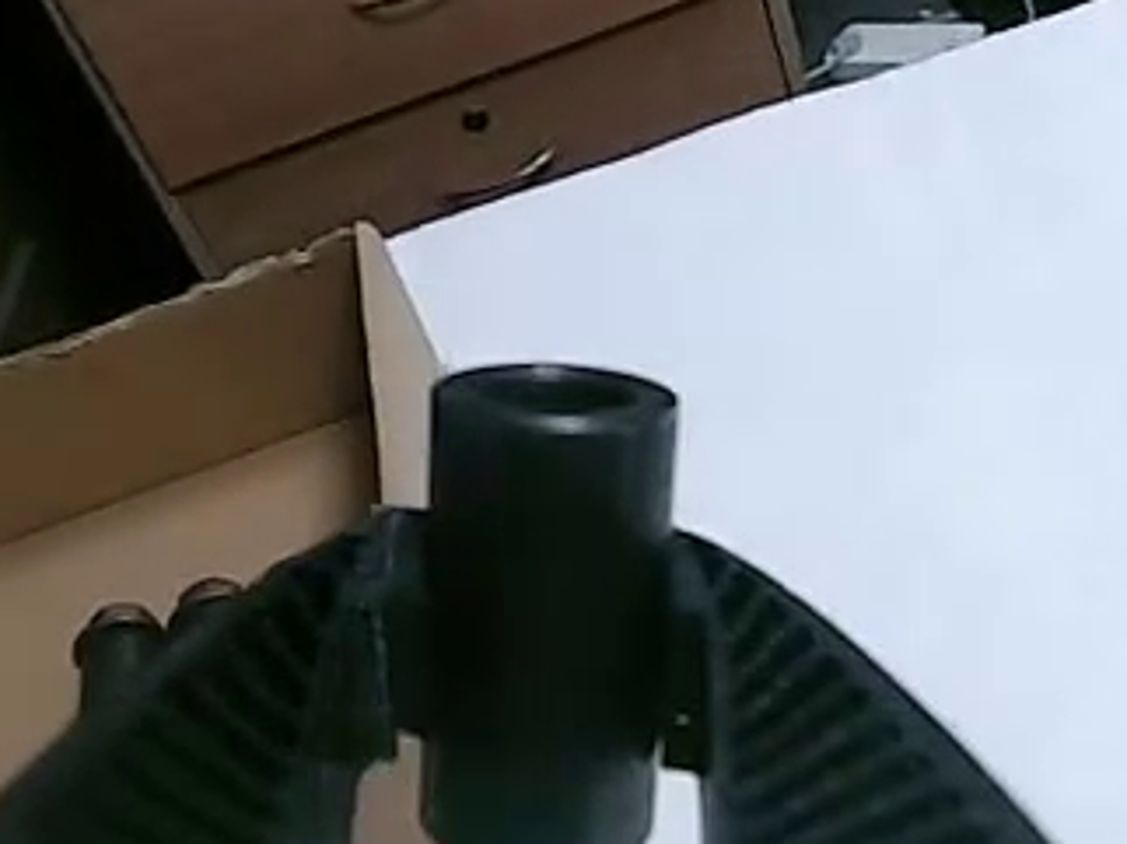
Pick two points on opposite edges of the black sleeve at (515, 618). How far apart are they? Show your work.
Real size ≈ 2.0 cm
Edges: (429, 612), (673, 631)
Size in the image = √((673 - 429)² + (631 - 612)²) = 245 px
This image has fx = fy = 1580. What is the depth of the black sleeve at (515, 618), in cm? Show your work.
Distance from the camera = focal length × real size / size in the image = 1580 × 2.0 / 245 = 12.9 cm
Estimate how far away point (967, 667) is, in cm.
27.3
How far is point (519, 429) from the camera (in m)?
0.126
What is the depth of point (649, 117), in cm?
104.6
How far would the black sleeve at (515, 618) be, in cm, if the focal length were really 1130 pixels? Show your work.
Distance from the camera = focal length × real size / size in the image = 1130 × 2.0 / 245 = 9.2 cm
